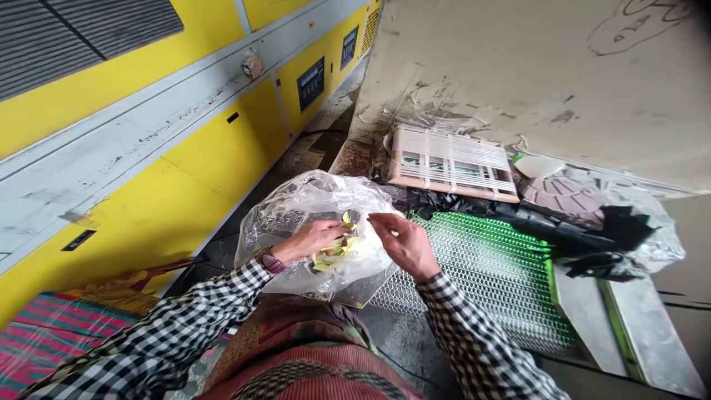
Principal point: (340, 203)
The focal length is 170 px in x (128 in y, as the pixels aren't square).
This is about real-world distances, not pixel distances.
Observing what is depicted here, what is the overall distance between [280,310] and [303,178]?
1.550ft

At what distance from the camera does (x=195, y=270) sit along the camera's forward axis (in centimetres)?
110.2

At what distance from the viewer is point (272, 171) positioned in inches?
62.11

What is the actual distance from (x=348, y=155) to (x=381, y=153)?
6.53 inches

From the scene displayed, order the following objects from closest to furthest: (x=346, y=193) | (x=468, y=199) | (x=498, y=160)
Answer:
(x=346, y=193), (x=468, y=199), (x=498, y=160)

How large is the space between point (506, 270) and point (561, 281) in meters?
0.118

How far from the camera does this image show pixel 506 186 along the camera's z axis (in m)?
0.400

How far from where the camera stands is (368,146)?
0.608 m

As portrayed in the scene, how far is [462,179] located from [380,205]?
0.210 metres

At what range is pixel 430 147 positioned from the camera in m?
0.431

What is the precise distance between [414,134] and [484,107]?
16.0 cm

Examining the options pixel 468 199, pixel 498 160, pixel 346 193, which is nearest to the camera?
pixel 346 193

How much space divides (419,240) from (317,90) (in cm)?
181.8

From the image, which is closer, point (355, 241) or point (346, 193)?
point (346, 193)

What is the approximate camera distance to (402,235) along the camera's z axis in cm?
26.4

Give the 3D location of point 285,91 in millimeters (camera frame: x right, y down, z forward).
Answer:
(-342, -929, 1091)

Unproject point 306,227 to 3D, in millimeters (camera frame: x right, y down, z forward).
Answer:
(-60, 57, 312)

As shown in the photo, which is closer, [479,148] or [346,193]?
[346,193]

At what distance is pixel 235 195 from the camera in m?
1.148

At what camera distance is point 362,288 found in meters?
0.421

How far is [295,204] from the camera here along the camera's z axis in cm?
33.4

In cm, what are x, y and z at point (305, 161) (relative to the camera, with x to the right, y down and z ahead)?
(-31.8, -50.1, 157.9)
